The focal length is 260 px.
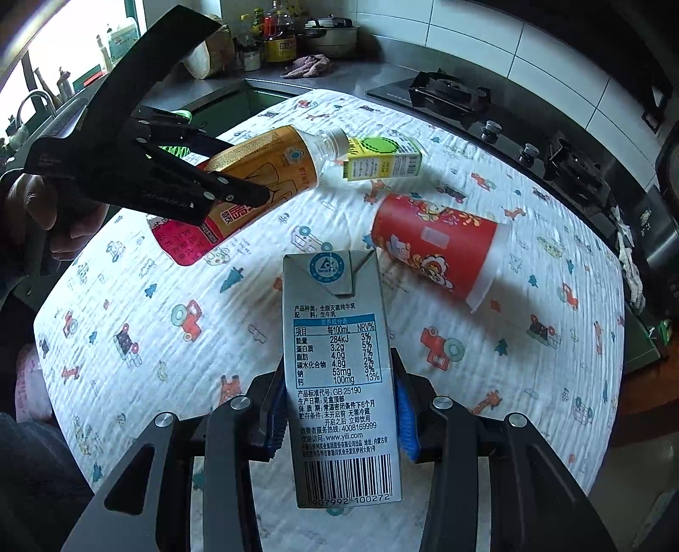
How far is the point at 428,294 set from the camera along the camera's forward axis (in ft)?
0.80

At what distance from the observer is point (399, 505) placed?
0.15 m

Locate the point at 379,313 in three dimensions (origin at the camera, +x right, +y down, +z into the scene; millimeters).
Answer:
(16, 10, 101)

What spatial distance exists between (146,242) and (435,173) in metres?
0.41

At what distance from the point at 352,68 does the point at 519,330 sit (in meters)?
0.93

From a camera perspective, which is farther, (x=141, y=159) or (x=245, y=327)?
(x=245, y=327)

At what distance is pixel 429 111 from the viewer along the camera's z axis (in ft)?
1.58

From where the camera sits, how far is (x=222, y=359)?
0.21 meters

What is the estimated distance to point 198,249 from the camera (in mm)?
183

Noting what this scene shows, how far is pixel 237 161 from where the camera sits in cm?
16.7

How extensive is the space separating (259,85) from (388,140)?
2.099 ft

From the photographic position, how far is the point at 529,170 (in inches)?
15.99

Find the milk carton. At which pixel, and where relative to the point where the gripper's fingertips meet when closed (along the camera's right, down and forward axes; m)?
(340,374), offset (-0.001, -0.005, -0.036)

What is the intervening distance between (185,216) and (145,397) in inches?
7.32

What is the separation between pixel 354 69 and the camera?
2.138 ft

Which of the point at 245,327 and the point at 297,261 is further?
the point at 245,327

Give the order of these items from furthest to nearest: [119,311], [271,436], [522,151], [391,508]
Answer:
[522,151] > [119,311] > [391,508] > [271,436]

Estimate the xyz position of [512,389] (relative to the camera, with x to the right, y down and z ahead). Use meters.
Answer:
(0.166, 0.096, 0.196)
